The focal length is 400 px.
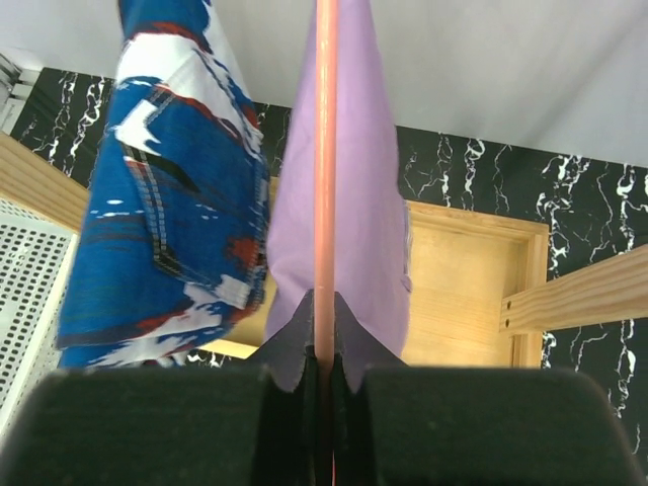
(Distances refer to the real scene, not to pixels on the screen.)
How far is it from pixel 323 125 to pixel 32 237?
64.7cm

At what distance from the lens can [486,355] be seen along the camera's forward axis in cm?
50.4

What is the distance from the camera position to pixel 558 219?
0.558m

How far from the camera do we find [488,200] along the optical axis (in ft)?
1.869

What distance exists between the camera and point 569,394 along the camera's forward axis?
0.106ft

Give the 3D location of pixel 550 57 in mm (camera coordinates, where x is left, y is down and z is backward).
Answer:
(-242, -207, -427)

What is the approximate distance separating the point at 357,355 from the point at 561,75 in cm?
49.9

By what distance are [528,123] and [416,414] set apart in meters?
0.604

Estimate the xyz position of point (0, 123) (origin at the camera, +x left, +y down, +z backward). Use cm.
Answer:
(54.7, -20.8, -65.5)

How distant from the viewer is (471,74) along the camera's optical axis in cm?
47.6

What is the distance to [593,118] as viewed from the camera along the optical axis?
504 mm

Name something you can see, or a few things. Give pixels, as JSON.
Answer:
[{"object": "pink hanger", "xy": [324, 152]}]

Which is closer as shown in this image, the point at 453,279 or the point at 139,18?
the point at 139,18

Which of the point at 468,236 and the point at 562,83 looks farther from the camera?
the point at 468,236

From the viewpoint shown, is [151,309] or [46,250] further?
[46,250]

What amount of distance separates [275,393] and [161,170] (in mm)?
208

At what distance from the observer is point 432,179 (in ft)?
1.910

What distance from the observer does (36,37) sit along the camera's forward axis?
1.957ft
